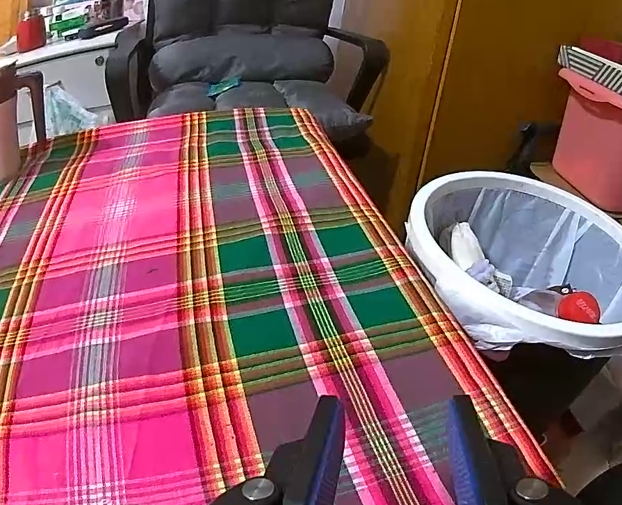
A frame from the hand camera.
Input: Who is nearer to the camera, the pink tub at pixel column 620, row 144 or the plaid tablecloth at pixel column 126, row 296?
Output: The plaid tablecloth.
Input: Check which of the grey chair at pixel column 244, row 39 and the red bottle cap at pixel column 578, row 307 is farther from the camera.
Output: The grey chair.
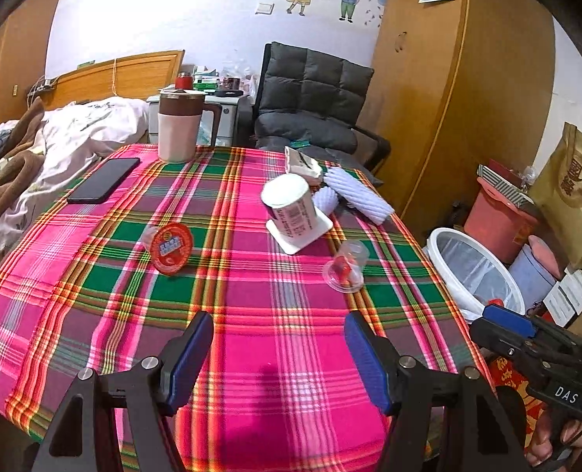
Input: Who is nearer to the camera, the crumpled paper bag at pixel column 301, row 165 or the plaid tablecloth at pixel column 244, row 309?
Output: The plaid tablecloth.
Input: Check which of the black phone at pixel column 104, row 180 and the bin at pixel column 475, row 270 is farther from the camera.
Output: The bin.
